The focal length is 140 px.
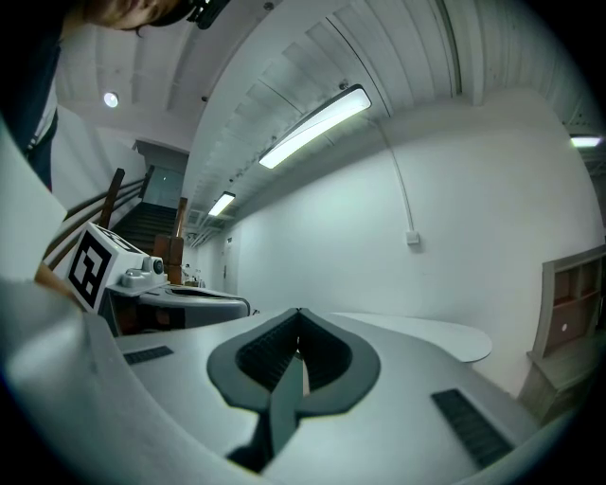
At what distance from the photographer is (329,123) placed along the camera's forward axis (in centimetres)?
92.3

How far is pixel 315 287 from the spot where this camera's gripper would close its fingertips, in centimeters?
141.2

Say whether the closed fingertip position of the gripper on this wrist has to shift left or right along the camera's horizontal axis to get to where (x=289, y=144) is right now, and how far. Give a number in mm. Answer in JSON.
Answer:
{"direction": "left", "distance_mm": 105}

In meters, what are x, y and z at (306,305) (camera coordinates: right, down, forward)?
(0.051, 0.739, 1.480)

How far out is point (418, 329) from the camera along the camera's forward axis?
607mm

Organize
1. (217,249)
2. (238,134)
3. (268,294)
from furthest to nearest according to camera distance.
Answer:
(217,249) > (268,294) > (238,134)

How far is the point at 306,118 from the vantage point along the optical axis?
913 mm

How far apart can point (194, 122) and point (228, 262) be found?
10.001 feet

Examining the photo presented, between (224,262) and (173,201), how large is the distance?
215.9 cm

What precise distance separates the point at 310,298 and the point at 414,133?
1920 mm

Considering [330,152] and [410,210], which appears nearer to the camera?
[410,210]

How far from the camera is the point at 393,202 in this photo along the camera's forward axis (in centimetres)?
101.9

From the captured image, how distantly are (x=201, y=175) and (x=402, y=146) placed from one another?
2.717 metres

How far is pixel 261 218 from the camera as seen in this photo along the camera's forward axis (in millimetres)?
2404

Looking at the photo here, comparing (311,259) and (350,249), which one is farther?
(311,259)

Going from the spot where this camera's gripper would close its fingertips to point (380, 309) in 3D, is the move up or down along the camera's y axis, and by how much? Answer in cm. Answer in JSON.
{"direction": "down", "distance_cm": 50.6}

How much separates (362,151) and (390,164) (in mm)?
359

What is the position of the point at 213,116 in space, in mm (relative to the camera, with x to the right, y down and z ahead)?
(-775, -1070, 900)

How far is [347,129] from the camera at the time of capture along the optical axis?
1302 millimetres

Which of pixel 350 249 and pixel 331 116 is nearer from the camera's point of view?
pixel 331 116

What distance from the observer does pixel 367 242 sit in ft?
3.724

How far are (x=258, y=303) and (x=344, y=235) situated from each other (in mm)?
1761

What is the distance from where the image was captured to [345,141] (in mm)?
1414

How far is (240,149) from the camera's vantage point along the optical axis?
5.073 ft

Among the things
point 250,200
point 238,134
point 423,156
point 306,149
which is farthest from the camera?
point 250,200

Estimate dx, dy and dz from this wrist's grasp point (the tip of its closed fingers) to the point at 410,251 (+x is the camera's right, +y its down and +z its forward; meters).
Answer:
(0.805, 0.042, 0.787)

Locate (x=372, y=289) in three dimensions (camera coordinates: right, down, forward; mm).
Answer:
(574, 413, 1046)
